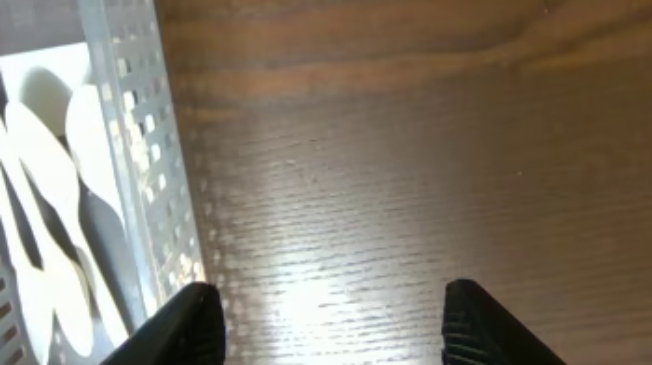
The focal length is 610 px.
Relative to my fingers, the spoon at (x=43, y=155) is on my left.
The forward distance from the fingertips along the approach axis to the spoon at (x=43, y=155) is 19.3 centimeters.
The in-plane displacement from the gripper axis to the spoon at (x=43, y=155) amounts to 14.1 centimeters to the left and 7.7 centimeters down.
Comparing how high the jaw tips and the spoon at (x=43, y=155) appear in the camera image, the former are lower.
